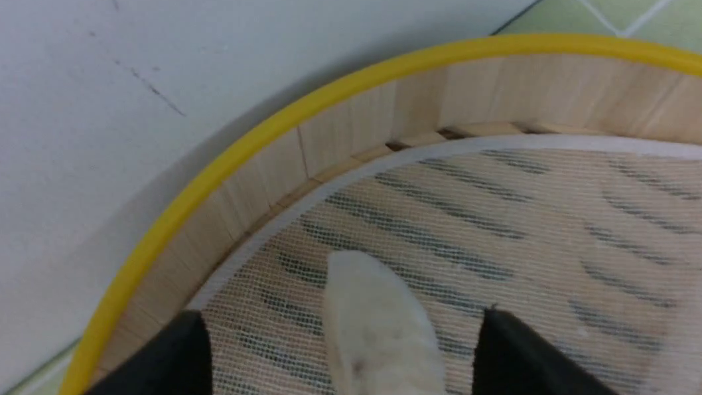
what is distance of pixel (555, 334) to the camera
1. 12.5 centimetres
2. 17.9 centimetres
2

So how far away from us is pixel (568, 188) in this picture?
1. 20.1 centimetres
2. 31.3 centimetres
1

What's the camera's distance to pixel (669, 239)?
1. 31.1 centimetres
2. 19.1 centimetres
2

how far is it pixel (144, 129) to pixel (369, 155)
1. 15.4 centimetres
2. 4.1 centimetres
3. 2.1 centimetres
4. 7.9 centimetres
4

